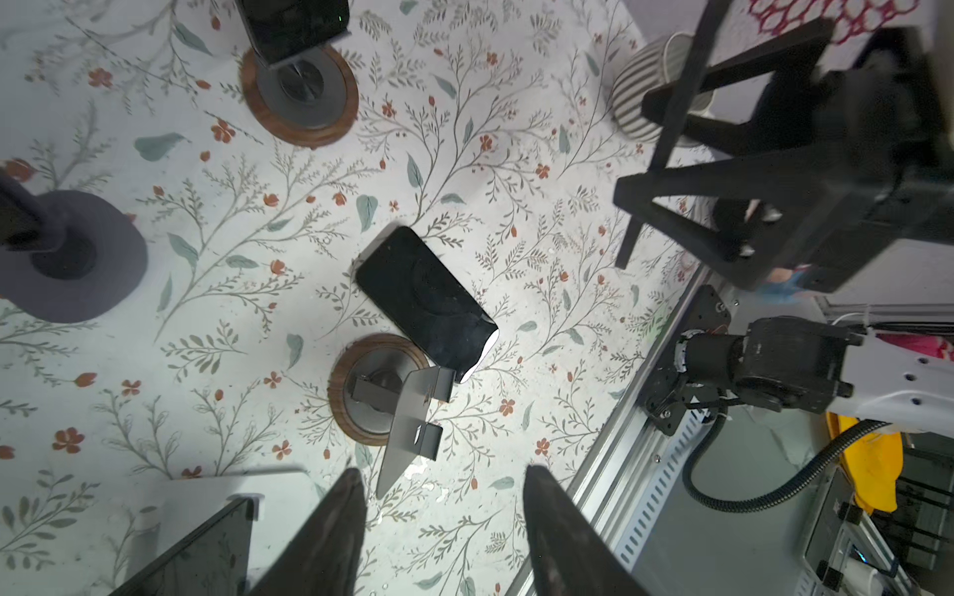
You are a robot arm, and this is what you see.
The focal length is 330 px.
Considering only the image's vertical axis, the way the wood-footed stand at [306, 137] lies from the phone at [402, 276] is up.
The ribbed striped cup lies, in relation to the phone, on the right side of it in the image.
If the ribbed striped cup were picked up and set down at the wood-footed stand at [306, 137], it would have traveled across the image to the left.
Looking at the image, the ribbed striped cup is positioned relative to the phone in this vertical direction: up.
